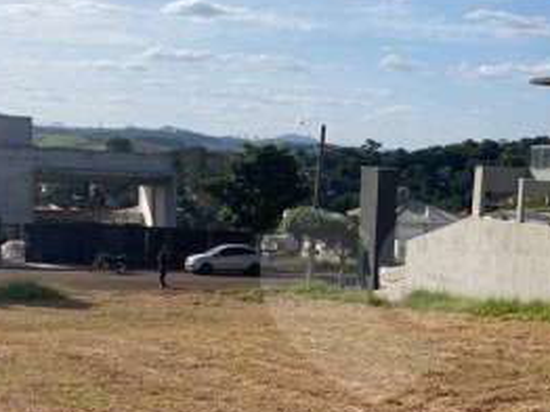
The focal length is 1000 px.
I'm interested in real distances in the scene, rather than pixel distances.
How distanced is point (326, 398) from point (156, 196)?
41.6 metres

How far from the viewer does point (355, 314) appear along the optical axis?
18739 millimetres

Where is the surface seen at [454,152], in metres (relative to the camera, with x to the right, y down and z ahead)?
(12.07, -3.60, 67.07)

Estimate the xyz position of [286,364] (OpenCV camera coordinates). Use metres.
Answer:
(0.13, 1.81, 11.35)

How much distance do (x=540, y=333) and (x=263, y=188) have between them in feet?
114

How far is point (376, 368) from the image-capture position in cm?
1080

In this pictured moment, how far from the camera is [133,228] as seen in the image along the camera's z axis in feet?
130

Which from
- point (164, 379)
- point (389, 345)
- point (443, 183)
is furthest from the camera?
point (443, 183)

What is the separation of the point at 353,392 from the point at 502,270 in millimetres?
13567

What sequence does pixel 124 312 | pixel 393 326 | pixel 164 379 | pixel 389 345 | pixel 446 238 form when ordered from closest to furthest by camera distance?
pixel 164 379 < pixel 389 345 < pixel 393 326 < pixel 124 312 < pixel 446 238

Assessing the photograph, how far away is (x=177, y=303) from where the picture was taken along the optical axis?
75.5ft

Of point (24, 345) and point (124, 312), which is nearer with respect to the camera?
point (24, 345)

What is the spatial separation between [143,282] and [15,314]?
11787 millimetres

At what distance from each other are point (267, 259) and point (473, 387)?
3252 cm

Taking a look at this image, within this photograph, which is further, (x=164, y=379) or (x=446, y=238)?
(x=446, y=238)

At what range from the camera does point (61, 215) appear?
5523cm

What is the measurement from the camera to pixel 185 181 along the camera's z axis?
61440 mm

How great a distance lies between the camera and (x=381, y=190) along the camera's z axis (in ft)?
94.3

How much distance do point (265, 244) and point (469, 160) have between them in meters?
22.7

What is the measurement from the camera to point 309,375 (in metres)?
10.5

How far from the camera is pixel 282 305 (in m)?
22.0

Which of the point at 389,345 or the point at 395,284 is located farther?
the point at 395,284

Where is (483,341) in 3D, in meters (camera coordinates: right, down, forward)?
(2.78, 1.79, 13.03)
